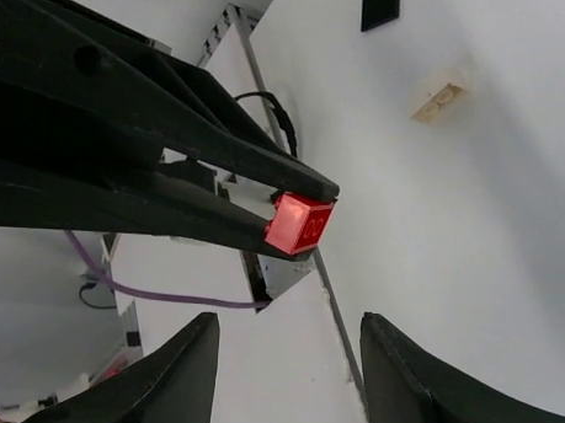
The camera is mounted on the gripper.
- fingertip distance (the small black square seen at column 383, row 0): 44 cm.
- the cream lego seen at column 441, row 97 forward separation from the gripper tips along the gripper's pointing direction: 28 cm.
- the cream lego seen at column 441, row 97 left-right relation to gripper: Right.
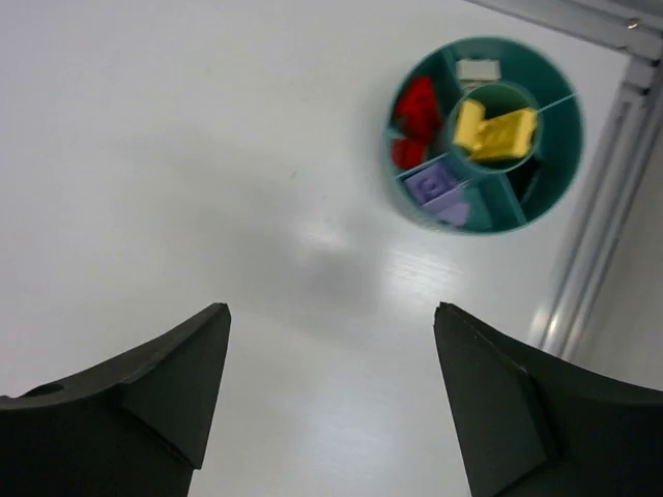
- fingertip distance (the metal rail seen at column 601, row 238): 37 cm.
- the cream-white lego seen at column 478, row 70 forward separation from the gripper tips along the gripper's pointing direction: 24 cm.
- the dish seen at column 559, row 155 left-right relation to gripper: Right.
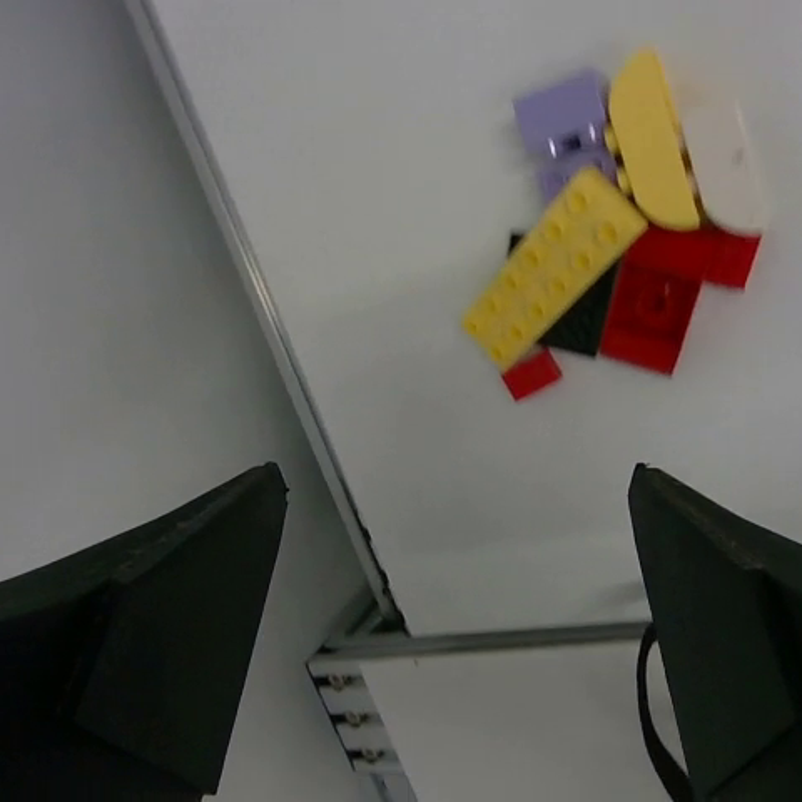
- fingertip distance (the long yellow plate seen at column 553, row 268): 14 cm.
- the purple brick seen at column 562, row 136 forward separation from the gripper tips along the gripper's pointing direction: 15 cm.
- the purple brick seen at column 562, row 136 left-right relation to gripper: Right.
